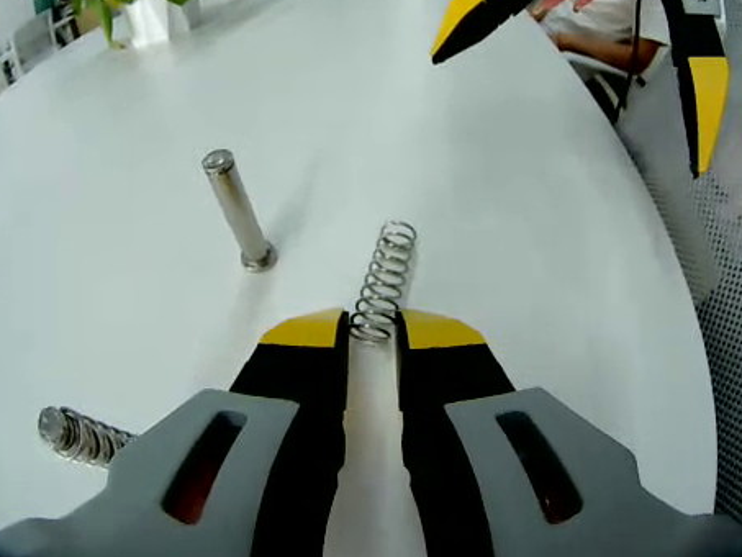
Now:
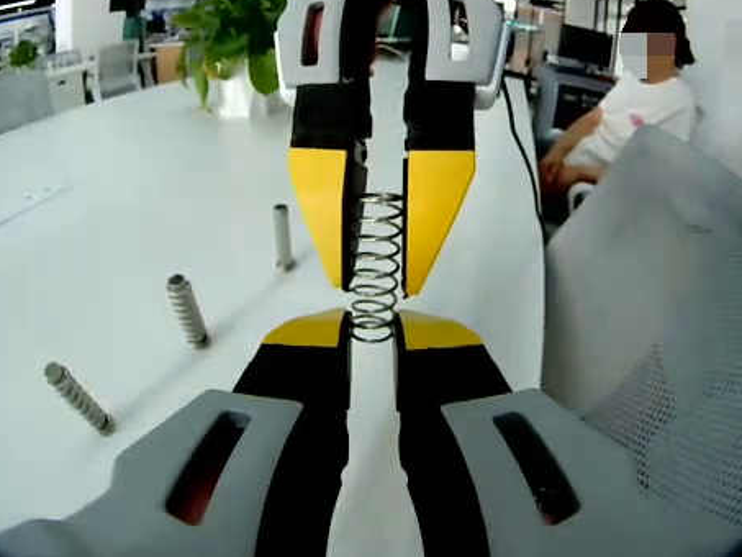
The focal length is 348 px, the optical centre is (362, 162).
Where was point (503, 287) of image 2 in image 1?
[605, 205]
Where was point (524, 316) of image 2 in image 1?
[649, 247]
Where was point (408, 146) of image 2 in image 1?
moved
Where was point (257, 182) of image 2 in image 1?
[188, 116]
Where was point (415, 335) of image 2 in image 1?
on the gripper
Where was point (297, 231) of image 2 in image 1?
[262, 180]
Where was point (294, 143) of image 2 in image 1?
moved
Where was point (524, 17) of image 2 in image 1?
out of view
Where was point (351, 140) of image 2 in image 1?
moved
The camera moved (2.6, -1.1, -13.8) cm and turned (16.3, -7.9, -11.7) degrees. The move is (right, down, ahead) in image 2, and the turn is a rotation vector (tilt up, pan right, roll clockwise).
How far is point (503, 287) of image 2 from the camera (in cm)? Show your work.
In image 1: (605, 205)
Lens distortion: too large to triangulate
Depth by eye ≈ 26.2 cm
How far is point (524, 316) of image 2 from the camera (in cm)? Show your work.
In image 1: (649, 247)
Lens distortion: too large to triangulate
Depth by eye ≈ 22.8 cm
